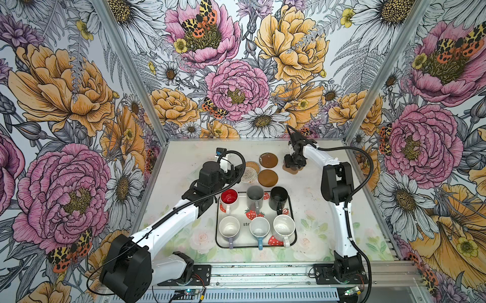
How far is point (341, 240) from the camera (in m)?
0.661
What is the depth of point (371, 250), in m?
0.819
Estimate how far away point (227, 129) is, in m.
1.232
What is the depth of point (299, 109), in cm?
111.8
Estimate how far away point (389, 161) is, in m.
0.922
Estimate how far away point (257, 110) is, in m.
1.121
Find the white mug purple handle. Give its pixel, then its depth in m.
(229, 226), 0.866 m
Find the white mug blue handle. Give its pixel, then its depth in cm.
(260, 228), 86.5 cm
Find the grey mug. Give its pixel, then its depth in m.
(255, 195), 0.910 m
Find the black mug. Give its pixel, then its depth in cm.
(278, 197), 94.8 cm
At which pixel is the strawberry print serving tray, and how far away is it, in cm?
(244, 227), 87.8 cm
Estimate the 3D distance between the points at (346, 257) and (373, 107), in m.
0.802
